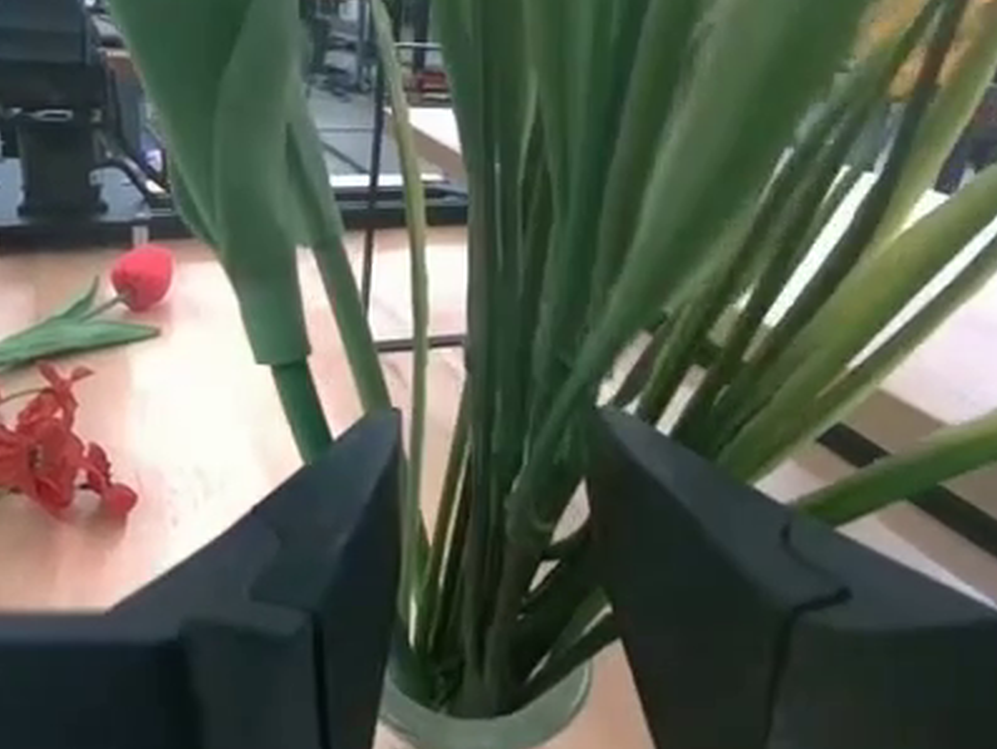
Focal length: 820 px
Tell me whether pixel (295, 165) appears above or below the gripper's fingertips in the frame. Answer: above
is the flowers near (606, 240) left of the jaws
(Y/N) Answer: N
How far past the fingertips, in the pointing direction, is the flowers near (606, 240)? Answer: 0.006 metres
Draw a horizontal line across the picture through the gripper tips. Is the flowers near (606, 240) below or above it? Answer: above
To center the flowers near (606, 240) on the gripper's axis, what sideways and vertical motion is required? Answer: right by 0.012 metres, up by 0.027 metres
